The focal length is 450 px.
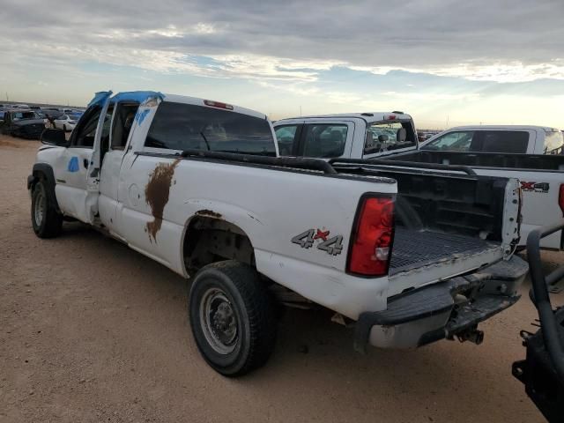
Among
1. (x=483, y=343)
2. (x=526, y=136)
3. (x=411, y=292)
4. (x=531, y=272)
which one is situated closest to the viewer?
(x=531, y=272)

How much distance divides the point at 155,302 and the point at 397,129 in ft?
16.9

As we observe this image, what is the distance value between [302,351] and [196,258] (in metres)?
1.17

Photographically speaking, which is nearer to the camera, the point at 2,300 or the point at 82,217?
the point at 2,300

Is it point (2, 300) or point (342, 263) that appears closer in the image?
point (342, 263)

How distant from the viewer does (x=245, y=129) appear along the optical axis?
492 cm

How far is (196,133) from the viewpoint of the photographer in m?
4.54

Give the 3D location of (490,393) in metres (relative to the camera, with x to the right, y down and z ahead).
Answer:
(1.49, 1.30, 3.19)

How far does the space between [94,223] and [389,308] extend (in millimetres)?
3671

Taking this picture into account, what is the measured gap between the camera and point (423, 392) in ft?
10.4

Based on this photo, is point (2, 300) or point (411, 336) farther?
point (2, 300)

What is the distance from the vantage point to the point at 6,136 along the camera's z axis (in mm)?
30062

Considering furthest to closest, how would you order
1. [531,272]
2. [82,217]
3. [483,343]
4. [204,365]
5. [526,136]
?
[526,136], [82,217], [483,343], [204,365], [531,272]

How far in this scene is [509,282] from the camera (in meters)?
3.11

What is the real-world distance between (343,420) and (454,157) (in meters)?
5.49

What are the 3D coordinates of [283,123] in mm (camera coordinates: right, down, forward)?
(23, -1500, 7641)

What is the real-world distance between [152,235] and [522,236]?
4284 mm

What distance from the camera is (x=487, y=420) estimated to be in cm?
288

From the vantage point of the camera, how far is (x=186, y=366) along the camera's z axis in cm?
332

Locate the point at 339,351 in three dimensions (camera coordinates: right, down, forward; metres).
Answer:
(0.48, 1.15, 3.68)

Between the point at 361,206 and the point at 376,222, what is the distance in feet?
0.39

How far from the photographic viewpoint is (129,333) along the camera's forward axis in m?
3.75

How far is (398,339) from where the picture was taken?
2395mm
